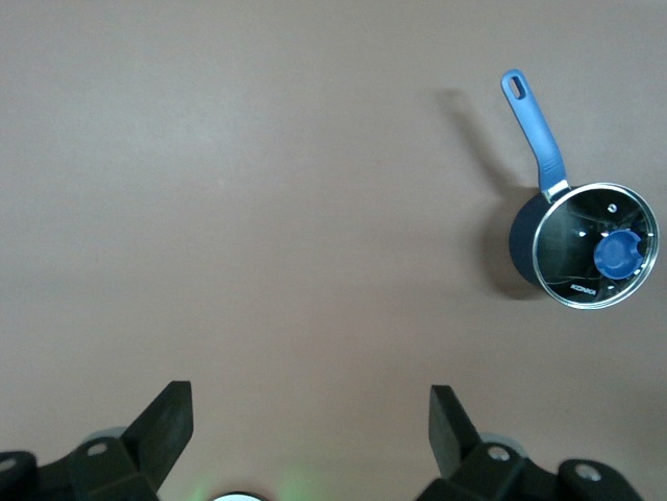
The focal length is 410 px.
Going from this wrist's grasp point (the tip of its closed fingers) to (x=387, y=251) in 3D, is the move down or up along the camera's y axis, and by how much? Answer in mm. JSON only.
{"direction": "up", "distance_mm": 68}

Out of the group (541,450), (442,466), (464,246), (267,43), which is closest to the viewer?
(442,466)

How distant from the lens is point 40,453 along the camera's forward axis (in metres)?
0.670

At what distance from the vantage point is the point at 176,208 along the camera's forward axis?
601 millimetres

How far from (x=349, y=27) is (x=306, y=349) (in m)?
0.480

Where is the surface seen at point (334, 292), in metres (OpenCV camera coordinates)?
(-0.004, 0.059, 0.630)

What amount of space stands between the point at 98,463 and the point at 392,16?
0.616 m

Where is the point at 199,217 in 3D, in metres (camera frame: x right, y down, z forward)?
(-0.206, -0.056, 0.604)

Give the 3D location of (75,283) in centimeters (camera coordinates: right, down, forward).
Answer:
(-40.4, 4.4, 61.9)

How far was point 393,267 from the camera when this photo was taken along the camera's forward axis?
2.051ft

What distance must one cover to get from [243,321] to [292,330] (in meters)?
0.078

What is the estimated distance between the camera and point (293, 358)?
649mm

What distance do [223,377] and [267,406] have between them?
8.7cm

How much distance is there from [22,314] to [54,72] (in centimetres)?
36.8

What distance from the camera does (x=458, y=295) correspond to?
2.085ft

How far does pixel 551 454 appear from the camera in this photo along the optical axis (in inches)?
27.12

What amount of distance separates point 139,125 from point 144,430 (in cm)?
56.9

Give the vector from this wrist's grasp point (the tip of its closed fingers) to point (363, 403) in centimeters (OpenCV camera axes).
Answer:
(5.4, 18.2, 50.0)

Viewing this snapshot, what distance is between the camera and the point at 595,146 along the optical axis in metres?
0.599

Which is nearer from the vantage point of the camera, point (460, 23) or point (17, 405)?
point (460, 23)

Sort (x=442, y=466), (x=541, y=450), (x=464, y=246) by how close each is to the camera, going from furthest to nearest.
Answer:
(x=541, y=450)
(x=464, y=246)
(x=442, y=466)

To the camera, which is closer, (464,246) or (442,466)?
(442,466)

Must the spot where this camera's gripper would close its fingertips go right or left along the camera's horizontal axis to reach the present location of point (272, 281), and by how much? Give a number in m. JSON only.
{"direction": "left", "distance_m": 0.089}

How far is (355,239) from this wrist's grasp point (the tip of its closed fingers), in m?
0.461

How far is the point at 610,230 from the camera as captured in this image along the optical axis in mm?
551

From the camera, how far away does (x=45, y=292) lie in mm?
621
